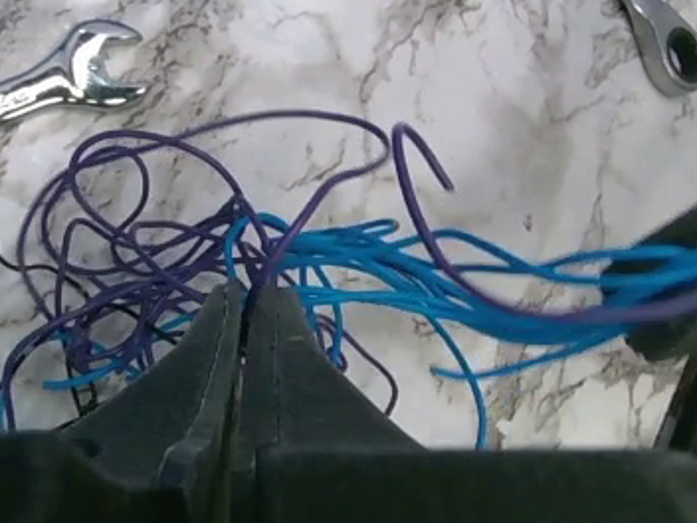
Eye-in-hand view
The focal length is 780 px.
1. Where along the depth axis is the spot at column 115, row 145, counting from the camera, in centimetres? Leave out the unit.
23.8
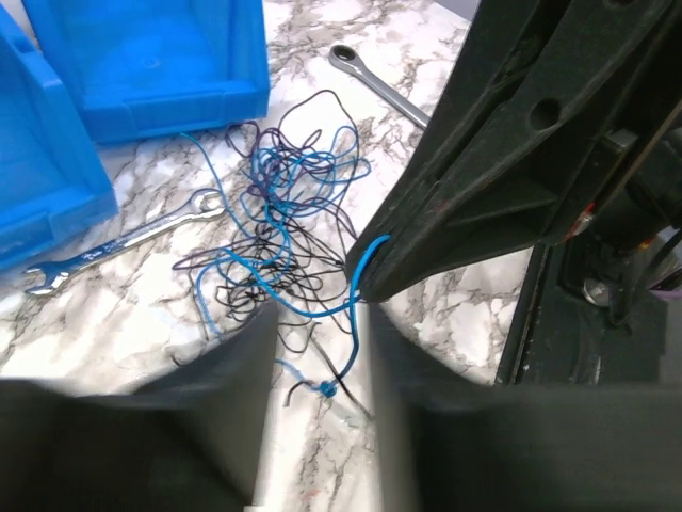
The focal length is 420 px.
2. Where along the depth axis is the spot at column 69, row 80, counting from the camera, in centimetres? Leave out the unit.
28.3
